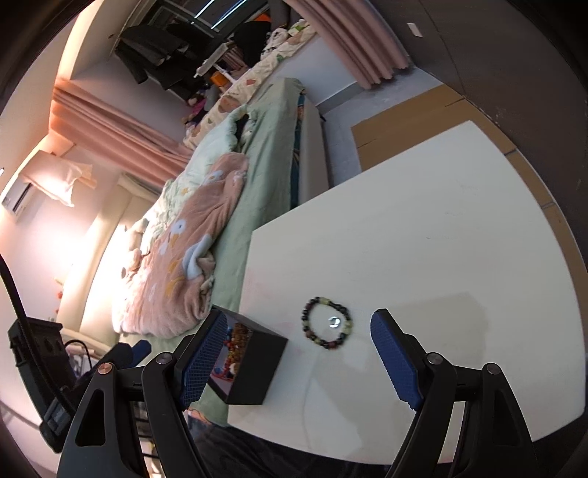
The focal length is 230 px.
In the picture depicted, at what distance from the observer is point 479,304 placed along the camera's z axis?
142 mm

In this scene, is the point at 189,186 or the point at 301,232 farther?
the point at 189,186

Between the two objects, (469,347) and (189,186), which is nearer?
(469,347)

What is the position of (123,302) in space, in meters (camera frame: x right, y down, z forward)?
(-1.260, 0.354, 1.260)

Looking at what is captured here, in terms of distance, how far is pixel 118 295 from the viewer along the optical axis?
1.351 m

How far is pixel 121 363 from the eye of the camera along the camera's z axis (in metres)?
0.111

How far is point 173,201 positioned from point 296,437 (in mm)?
1201

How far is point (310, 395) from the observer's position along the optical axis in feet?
0.699

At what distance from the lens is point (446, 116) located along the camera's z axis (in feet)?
2.384

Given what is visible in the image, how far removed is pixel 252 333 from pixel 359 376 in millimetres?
123

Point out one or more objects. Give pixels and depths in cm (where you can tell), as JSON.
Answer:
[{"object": "black box", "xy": [250, 367], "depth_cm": 23.2}, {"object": "counter", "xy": [422, 239], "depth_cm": 20.8}, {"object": "dark beaded bracelet", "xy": [326, 328]}]

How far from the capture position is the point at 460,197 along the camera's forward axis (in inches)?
7.43

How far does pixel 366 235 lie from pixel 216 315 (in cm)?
20.6

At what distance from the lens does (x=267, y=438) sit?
0.212m

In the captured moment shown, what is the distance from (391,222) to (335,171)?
944 millimetres

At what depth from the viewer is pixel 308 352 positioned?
0.244m

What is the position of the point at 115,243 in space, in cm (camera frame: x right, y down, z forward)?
(-153.2, -8.4, 146.0)

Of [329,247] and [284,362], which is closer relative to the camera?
[284,362]
